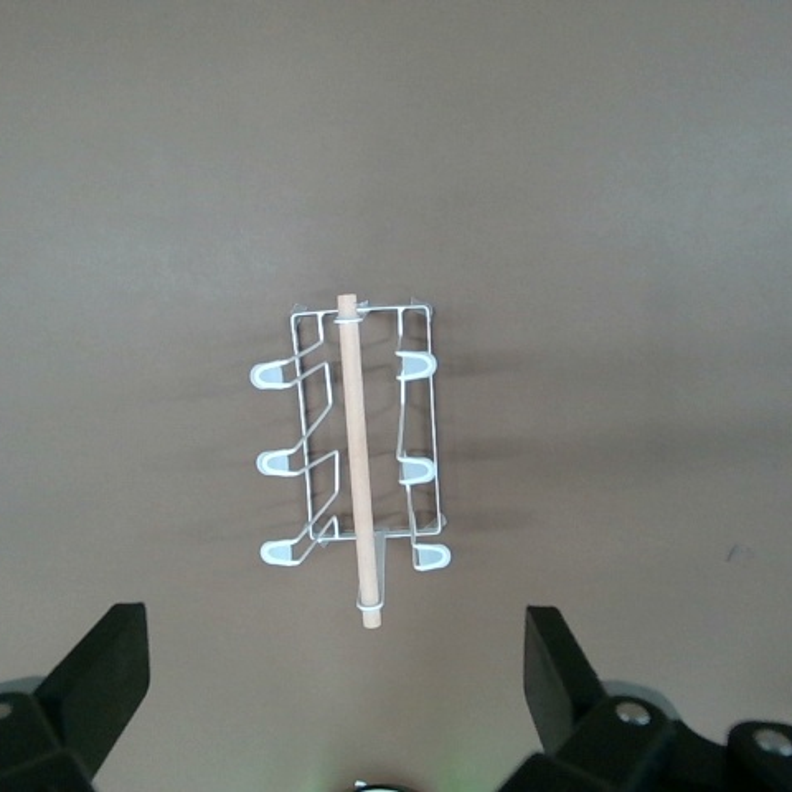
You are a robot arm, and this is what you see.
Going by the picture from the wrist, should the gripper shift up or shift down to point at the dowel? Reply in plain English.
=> Shift up.
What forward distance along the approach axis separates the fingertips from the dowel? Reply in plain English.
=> About 28.7 cm.
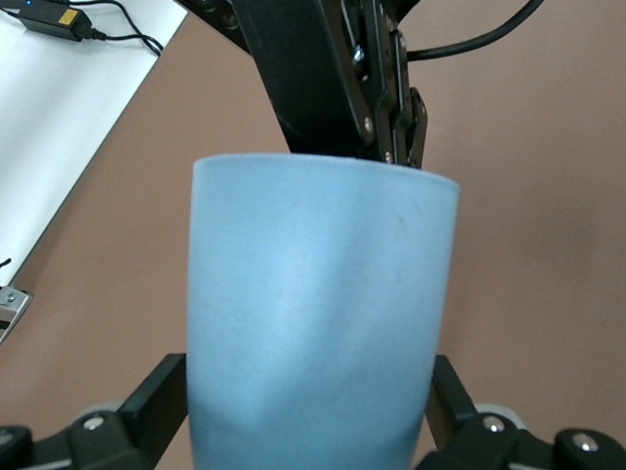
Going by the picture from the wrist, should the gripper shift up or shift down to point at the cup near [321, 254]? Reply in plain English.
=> Shift up.
